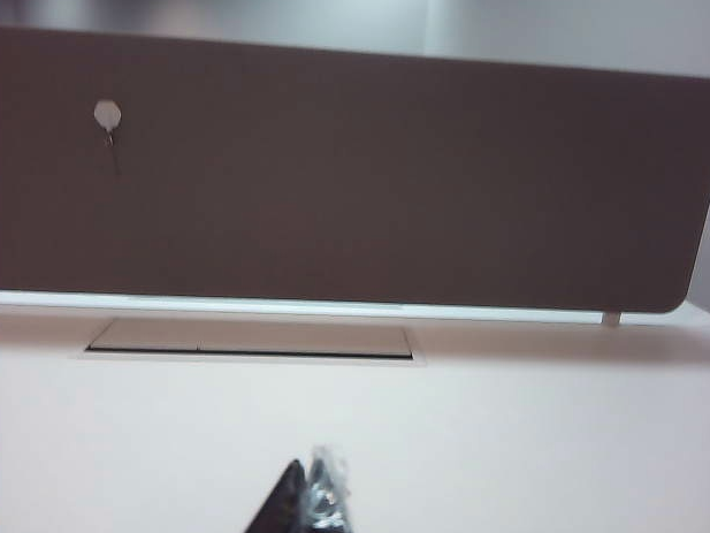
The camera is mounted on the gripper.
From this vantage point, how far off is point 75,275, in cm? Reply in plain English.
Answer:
The camera sees point 75,275 at a depth of 68.7cm.
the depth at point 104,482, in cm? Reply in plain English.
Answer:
The depth of point 104,482 is 38.7cm.
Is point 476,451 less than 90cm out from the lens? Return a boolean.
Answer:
True
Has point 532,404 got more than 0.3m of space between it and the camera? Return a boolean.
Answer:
True
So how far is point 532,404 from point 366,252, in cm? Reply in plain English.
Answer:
The distance from point 532,404 to point 366,252 is 28.5cm.
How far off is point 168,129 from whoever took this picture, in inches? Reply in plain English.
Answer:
The range from the camera to point 168,129 is 25.2in.
